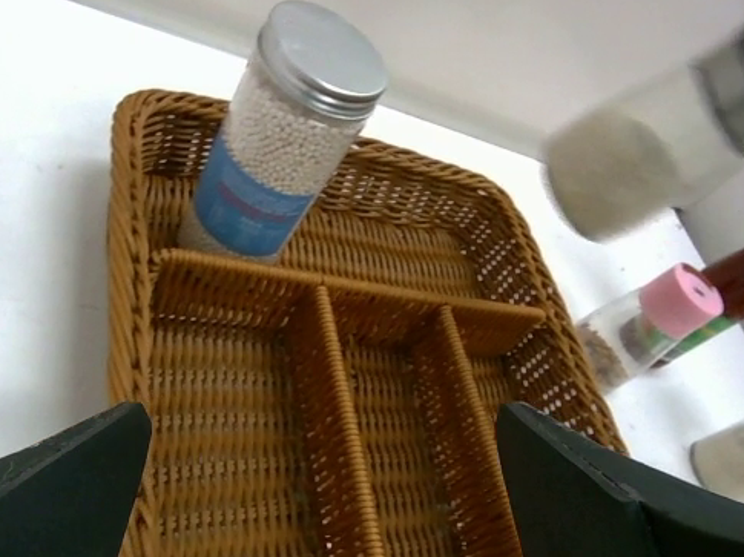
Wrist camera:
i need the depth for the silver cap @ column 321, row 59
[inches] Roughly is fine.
10 in
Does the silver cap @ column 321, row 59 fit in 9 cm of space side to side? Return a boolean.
true
